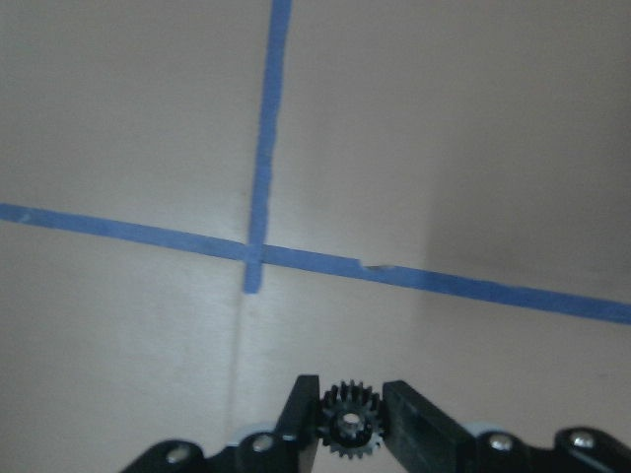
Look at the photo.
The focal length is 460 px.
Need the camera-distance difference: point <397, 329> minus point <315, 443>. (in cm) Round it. 12 centimetres
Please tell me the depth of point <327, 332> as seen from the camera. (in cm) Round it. 24 centimetres
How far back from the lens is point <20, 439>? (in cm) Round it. 29 centimetres
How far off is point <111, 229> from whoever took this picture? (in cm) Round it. 26 centimetres
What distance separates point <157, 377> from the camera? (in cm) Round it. 26 centimetres
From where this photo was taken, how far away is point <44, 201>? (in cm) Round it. 26 centimetres
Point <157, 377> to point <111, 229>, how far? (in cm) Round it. 9 centimetres
